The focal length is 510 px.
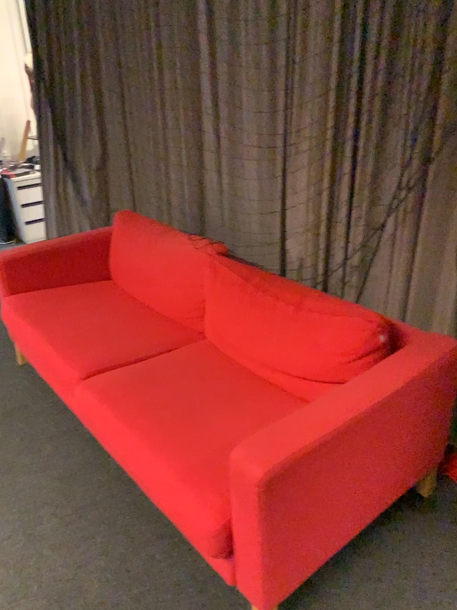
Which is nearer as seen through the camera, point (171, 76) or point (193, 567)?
point (193, 567)

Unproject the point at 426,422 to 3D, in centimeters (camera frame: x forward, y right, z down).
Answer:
(165, 65, 40)

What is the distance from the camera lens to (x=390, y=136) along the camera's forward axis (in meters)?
1.77

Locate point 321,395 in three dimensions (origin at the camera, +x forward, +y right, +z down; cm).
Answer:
(145, 27, 28)

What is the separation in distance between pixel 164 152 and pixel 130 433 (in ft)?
6.15

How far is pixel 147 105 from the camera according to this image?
2955mm

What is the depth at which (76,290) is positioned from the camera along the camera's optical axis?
8.81 feet

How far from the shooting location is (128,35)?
291cm

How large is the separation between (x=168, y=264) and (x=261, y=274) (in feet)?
1.74

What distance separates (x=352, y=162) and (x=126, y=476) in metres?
1.49

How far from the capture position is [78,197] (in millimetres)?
3689

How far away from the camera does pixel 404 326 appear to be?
1.85 m

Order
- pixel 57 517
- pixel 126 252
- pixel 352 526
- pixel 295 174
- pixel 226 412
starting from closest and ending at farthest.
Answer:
pixel 352 526 → pixel 226 412 → pixel 57 517 → pixel 295 174 → pixel 126 252

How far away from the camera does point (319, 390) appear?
1.64 m

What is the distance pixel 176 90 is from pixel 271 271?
3.72ft

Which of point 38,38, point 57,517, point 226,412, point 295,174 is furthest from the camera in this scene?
point 38,38

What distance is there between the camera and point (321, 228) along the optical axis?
6.78 feet

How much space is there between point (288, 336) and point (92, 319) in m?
1.01

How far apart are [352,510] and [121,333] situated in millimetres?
1216

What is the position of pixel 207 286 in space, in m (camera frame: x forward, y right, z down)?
(2.11, -0.09, -0.05)

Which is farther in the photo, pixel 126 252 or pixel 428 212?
pixel 126 252

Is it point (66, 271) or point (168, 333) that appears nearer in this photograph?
point (168, 333)

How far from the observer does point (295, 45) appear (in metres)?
1.96
